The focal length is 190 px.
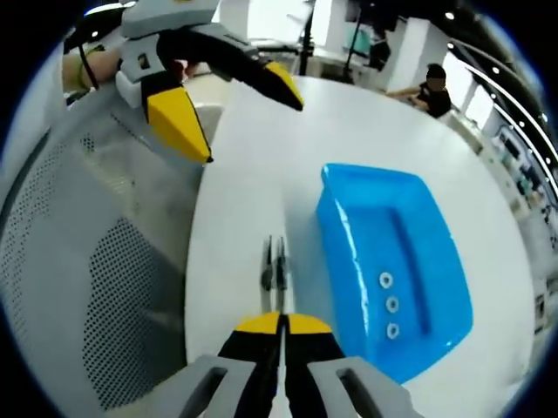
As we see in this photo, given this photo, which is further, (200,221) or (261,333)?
(200,221)

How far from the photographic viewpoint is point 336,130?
0.28 metres

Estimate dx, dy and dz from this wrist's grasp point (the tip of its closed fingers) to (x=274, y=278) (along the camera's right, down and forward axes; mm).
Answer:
(-10, -17, 20)

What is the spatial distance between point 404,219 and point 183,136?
22.0 cm

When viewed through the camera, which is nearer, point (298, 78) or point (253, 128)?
point (253, 128)

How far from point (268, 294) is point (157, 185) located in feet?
0.48

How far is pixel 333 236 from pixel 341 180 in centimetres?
5.3

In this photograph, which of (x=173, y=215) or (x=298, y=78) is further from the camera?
(x=298, y=78)

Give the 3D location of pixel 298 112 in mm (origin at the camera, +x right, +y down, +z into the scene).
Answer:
(32, -211, 307)

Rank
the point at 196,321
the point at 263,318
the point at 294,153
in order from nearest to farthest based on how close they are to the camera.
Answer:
the point at 263,318, the point at 196,321, the point at 294,153

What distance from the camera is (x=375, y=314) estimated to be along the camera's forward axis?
0.13m

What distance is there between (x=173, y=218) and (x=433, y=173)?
43.4 centimetres

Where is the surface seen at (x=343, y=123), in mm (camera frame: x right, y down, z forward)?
(120, -193, 305)

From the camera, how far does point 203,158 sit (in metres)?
0.08

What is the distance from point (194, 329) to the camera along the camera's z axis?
116 mm

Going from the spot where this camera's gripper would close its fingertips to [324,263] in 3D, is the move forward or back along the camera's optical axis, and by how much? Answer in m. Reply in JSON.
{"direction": "forward", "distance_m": 0.032}

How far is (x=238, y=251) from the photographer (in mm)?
156

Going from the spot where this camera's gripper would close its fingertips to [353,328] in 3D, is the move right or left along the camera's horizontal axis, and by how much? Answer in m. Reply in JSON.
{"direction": "right", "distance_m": 0.044}

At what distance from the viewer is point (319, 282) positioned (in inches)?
5.82

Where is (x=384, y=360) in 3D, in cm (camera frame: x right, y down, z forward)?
(8.8, 11.8, 10.7)

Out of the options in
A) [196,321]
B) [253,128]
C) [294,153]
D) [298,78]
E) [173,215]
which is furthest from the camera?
[298,78]

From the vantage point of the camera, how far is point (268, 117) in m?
0.28

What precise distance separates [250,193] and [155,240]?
107mm

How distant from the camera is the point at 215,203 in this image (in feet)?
0.59

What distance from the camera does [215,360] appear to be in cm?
4.9

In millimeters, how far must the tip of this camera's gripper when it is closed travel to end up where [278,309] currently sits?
11

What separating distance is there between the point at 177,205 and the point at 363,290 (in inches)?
7.14
